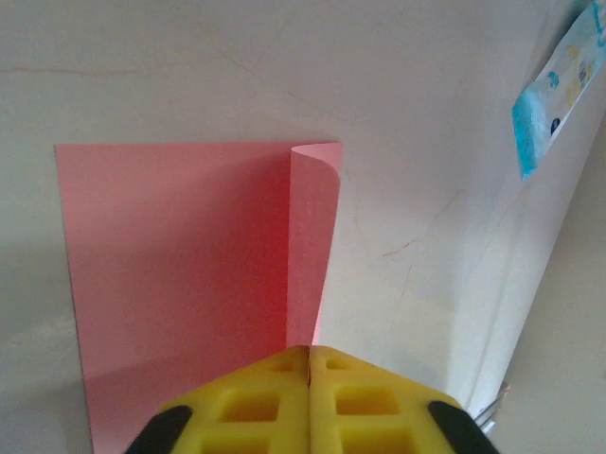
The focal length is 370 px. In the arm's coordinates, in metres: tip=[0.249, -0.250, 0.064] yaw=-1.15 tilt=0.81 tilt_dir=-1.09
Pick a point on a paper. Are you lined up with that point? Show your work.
Paper: pixel (199, 241)
Spot straight below the gripper: (206, 294)
Offset right in the image ≈ 0.000 m
Offset up in the image ≈ 0.020 m
Image right, in the arm's axes = (cos(yaw), sin(yaw)) = (cos(-1.15), sin(-1.15)) = (0.408, -0.913)
Image up, in the arm's axes = (-sin(yaw), cos(yaw)) = (0.913, 0.408)
Move = offset right * image right + offset up * image up = 0.000 * (0.408, -0.913) + 0.020 * (0.913, 0.408) = (0.018, 0.008) m
Target = tip + move = (0.249, -0.250) + (0.018, 0.008) = (0.267, -0.242) m
Length of the move = sqrt(0.018^2 + 0.008^2) = 0.01970 m
Lined up (within 0.02 m)? 0.01970 < 0.02, so yes
